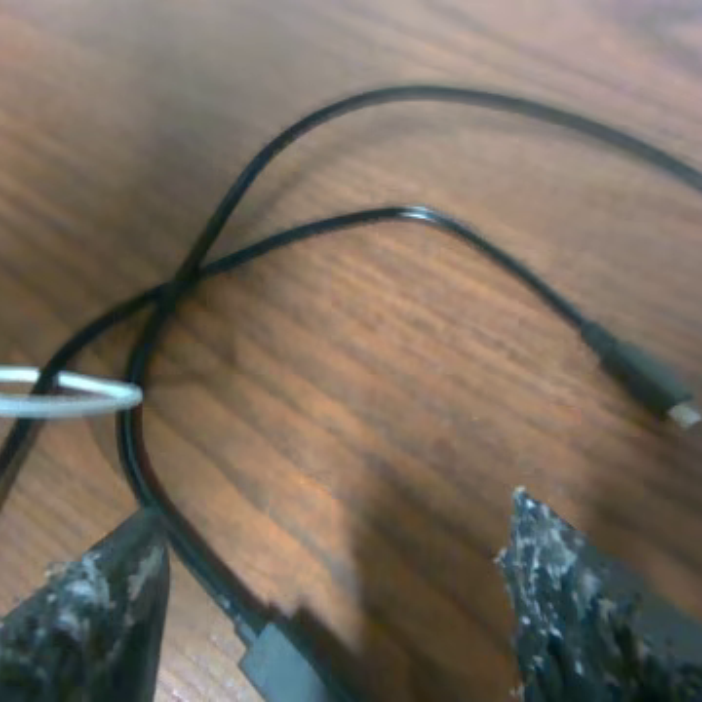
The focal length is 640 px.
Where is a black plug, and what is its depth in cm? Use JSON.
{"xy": [632, 367], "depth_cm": 16.3}
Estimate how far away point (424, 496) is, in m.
0.16
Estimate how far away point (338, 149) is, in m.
0.22
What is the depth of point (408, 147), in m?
0.22
